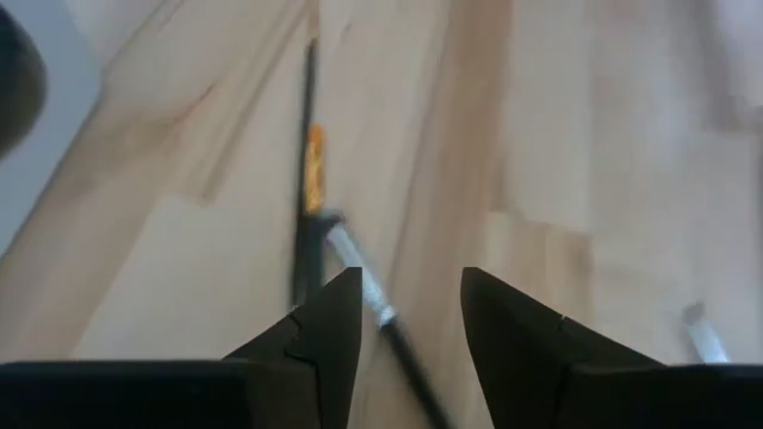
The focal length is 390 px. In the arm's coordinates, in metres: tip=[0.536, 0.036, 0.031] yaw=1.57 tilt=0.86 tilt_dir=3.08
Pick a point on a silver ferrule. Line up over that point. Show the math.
Silver ferrule: pixel (372, 290)
Going straight down, the gripper lands at: (405, 319)
Error right in the picture ≈ -0.012 m
Error up in the picture ≈ 0.010 m
Picture right, in the arm's axes = (cos(yaw), sin(yaw)) = (cos(1.57), sin(1.57)) = (0.001, 1.000)
Picture up, in the arm's axes = (-sin(yaw), cos(yaw)) = (-1.000, 0.001)
Move = error right * picture right + error up * picture up = -0.012 * (0.001, 1.000) + 0.010 * (-1.000, 0.001) = (-0.010, -0.012) m
Goal = tip + move = (0.536, 0.036) + (-0.010, -0.012) = (0.526, 0.024) m
Distance to move = sqrt((-0.010)^2 + (-0.012)^2) = 0.016 m
Already lined up (within 0.02 m)? 0.016 < 0.02, so yes
